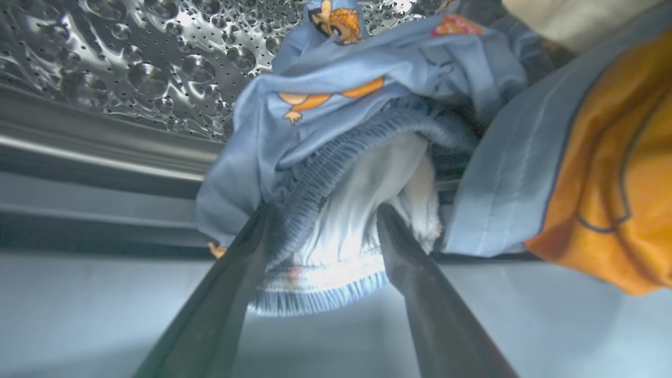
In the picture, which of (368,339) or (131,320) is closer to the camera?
(131,320)

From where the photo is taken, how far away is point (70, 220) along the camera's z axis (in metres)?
0.09

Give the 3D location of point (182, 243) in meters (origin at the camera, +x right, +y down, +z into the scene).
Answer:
(-0.067, 0.027, 0.111)

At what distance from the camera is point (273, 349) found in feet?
0.36

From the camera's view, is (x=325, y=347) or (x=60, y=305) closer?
(x=60, y=305)

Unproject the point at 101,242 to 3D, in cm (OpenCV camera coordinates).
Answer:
(-8.8, 2.2, 9.3)

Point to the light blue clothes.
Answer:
[342, 89]

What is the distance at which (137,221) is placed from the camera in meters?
0.10

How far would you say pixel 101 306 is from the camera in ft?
0.28

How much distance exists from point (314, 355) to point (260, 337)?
2.5 cm

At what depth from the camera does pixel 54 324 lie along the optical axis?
0.08m

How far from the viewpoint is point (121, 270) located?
0.09 m

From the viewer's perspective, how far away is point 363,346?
11.5 cm

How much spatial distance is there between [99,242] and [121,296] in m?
0.02

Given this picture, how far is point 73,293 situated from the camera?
8.2cm

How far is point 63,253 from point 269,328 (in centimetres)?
8.1

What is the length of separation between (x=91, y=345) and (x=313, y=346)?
0.08m
